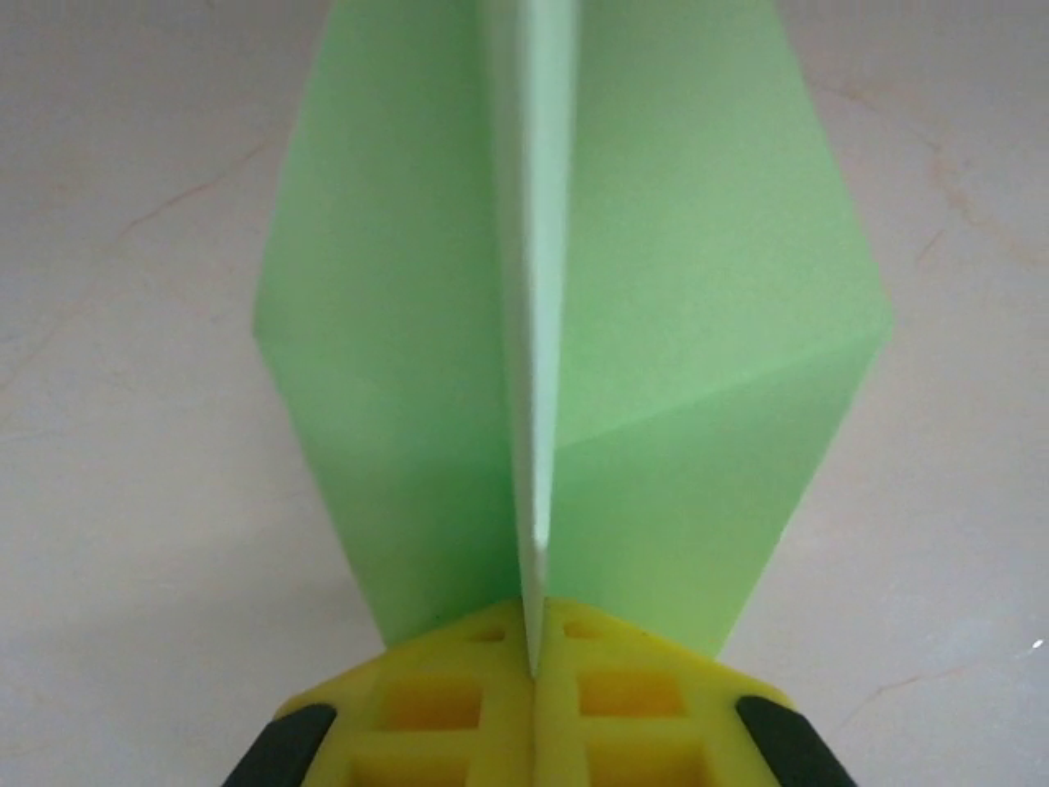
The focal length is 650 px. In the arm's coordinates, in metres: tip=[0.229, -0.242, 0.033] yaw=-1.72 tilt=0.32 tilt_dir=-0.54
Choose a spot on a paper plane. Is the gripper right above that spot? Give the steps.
Paper plane: pixel (395, 328)
Where the gripper would land: (523, 581)
Offset right in the image ~ -0.020 m
Offset up in the image ~ 0.044 m
Image right, in the arm's axes = (cos(yaw), sin(yaw)) = (cos(-1.72), sin(-1.72)) = (-0.149, -0.989)
Image up, in the arm's axes = (-sin(yaw), cos(yaw)) = (0.989, -0.149)
Move = offset right * image right + offset up * image up = -0.020 * (-0.149, -0.989) + 0.044 * (0.989, -0.149) = (0.046, 0.013) m
New position = tip + move = (0.229, -0.242) + (0.046, 0.013) = (0.275, -0.229) m
Length of the move = sqrt(0.046**2 + 0.013**2) = 0.048 m
Lined up (within 0.02 m)? 0.048 >= 0.02, so no
